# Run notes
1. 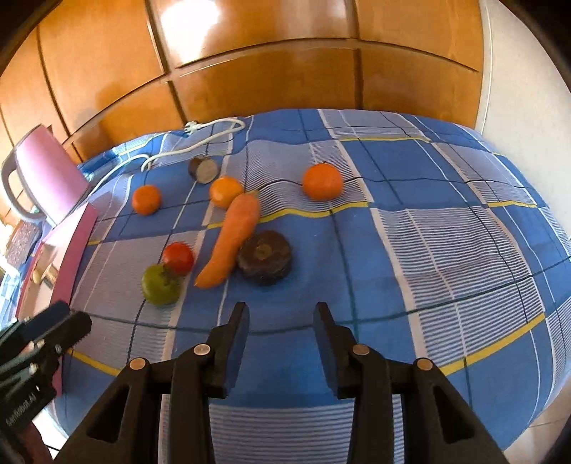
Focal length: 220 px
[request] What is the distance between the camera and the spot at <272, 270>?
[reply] 15.1 cm
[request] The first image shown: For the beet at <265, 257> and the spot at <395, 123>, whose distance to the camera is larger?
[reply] the spot at <395, 123>
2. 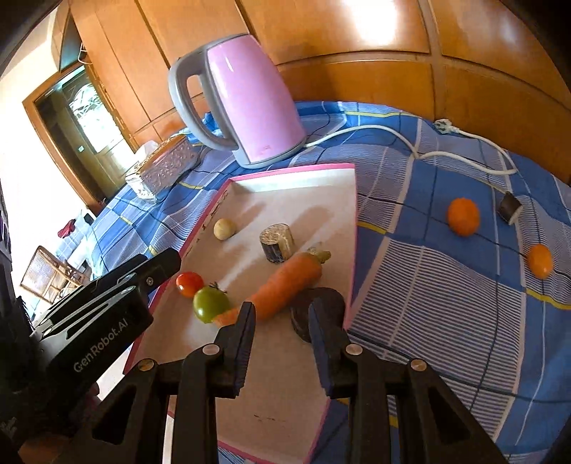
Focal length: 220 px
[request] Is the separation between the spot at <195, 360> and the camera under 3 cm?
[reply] no
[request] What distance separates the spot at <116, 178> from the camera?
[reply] 280.5 cm
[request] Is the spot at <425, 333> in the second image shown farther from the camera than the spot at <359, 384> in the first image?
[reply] yes
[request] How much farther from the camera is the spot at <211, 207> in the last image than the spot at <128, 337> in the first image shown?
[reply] 14.3 cm
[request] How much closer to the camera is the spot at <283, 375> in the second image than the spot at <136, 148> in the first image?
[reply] 26.3 cm
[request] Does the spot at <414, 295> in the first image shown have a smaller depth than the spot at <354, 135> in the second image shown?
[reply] yes
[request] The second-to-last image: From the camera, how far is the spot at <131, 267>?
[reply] 19.4 cm
